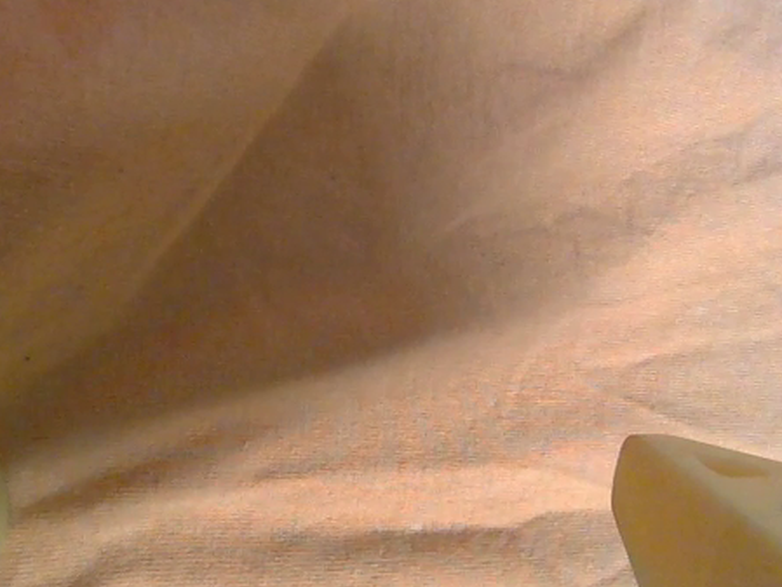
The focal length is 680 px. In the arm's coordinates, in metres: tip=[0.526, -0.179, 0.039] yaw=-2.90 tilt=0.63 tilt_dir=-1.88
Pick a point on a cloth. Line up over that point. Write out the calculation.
Cloth: at (296, 173)
Going straight down, the gripper lands at: (282, 452)
Error right in the image ≈ 0.002 m
Error up in the image ≈ 0.043 m
Image right, in the arm's axes = (cos(yaw), sin(yaw)) = (cos(-2.90), sin(-2.90)) = (-0.971, -0.239)
Image up, in the arm's axes = (-sin(yaw), cos(yaw)) = (0.239, -0.971)
Move = error right · image right + error up · image up = 0.002 · (-0.971, -0.239) + 0.043 · (0.239, -0.971) = (0.008, -0.042) m
Goal = tip + move = (0.526, -0.179) + (0.008, -0.042) = (0.534, -0.221) m
Distance to move = √(0.008² + (-0.042)²) = 0.043 m
Lined up before the move (within 0.02 m)? 0.043 ≥ 0.02, so no
